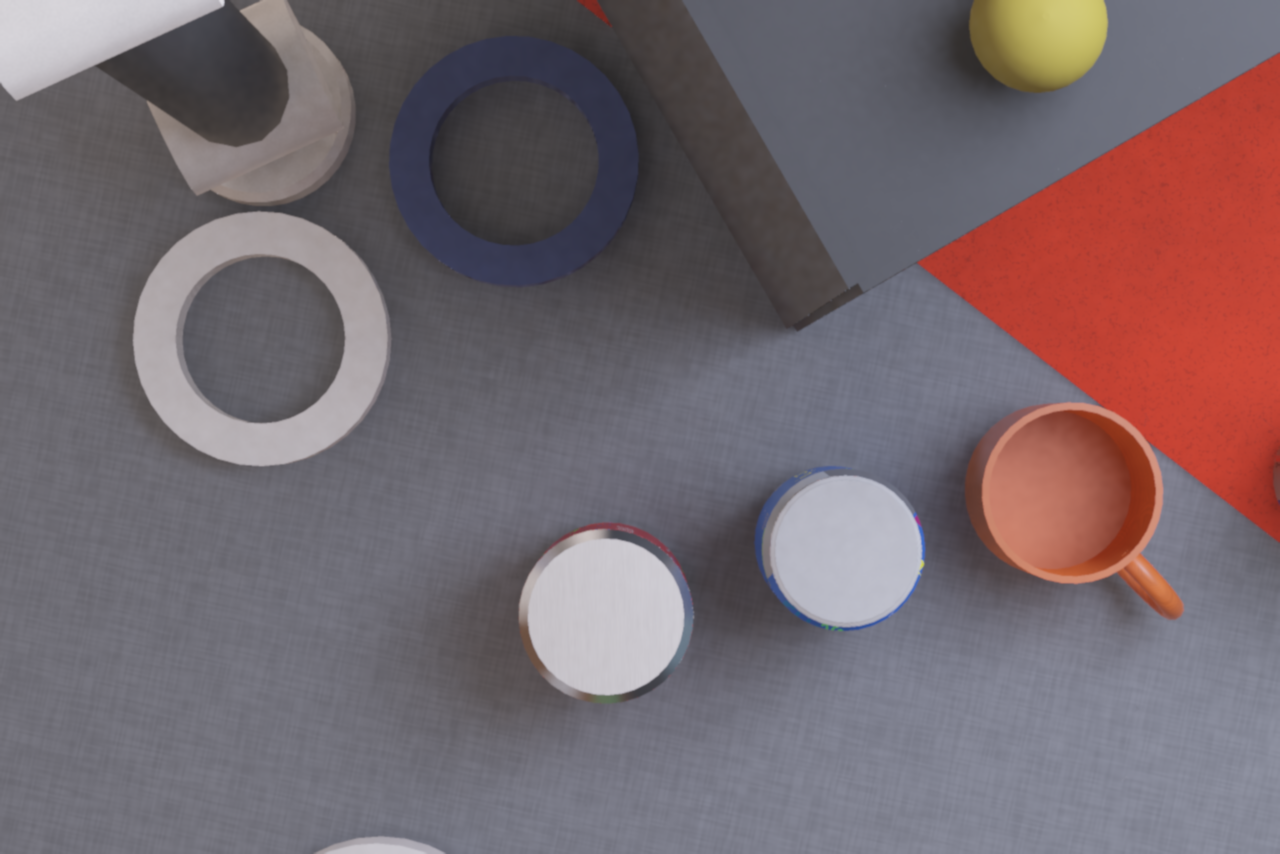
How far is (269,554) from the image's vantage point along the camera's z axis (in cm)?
160.4

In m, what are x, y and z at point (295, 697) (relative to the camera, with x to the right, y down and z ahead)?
(-0.156, 0.123, 1.604)

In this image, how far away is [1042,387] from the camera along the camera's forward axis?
5.263 ft

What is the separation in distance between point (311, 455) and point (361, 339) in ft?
0.19

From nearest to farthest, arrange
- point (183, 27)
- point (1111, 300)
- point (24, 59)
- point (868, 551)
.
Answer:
point (24, 59) < point (183, 27) < point (868, 551) < point (1111, 300)

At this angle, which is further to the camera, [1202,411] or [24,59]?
[1202,411]

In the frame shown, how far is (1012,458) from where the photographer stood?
160.0cm

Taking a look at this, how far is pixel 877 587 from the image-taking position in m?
1.48

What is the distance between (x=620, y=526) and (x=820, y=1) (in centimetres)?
46.6

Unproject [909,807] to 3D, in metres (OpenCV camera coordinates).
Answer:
(0.122, 0.173, 1.604)

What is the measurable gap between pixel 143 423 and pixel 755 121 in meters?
0.55

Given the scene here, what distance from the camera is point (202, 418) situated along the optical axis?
1.58m

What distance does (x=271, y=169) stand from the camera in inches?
61.78

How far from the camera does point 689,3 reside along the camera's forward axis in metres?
1.12

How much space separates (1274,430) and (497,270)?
0.36 m

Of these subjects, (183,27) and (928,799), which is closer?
(183,27)

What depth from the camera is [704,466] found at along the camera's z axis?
5.263 ft
